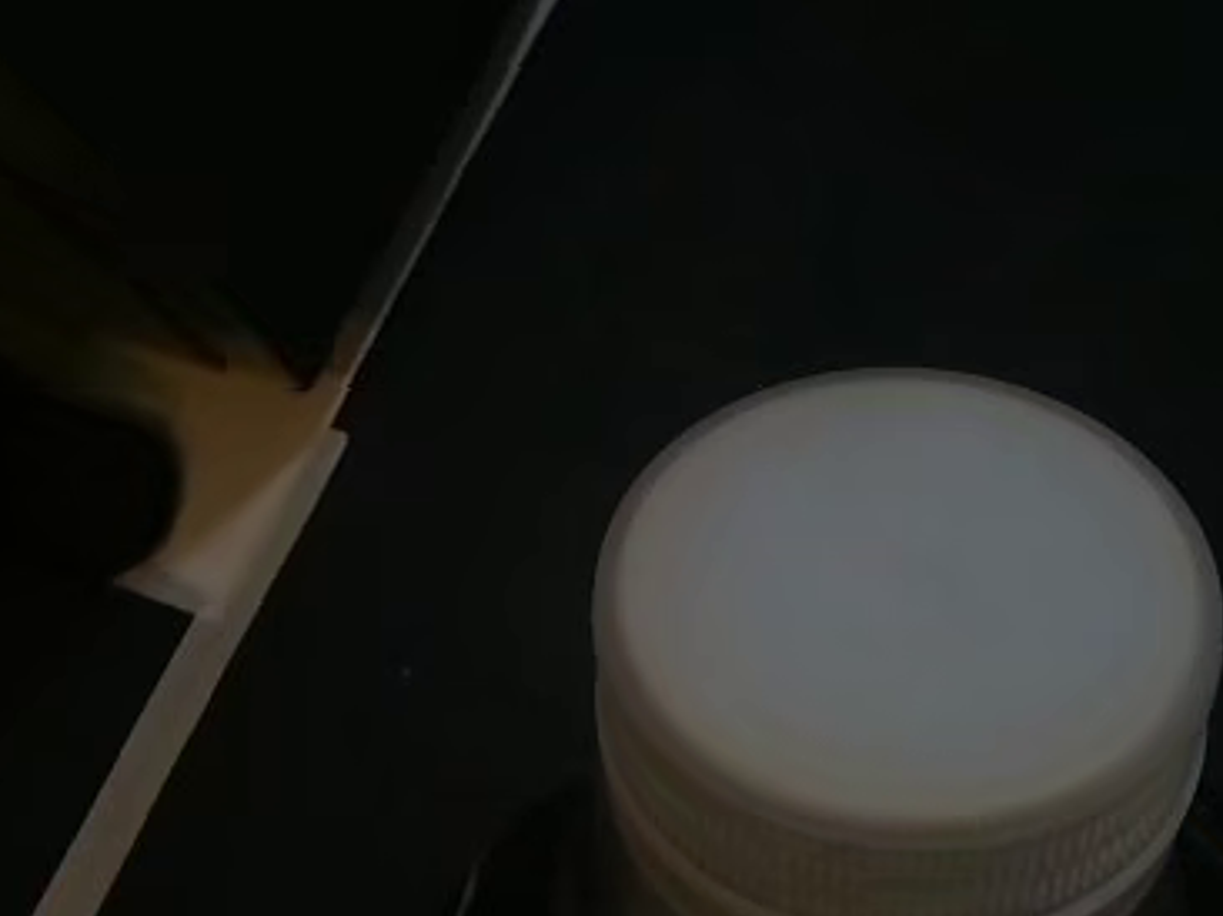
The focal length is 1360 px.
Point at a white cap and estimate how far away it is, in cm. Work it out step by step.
Pixel: (900, 636)
Opposite edges: (596, 690), (1214, 690)
Size in the image = 1214 - 596 = 618 px
Real size: about 3.3 cm
Depth = focal length * real size / size in the image = 1360 * 3.3 / 618 = 7.3 cm
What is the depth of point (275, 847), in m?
0.416
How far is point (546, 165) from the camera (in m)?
0.457
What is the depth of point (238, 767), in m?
0.424
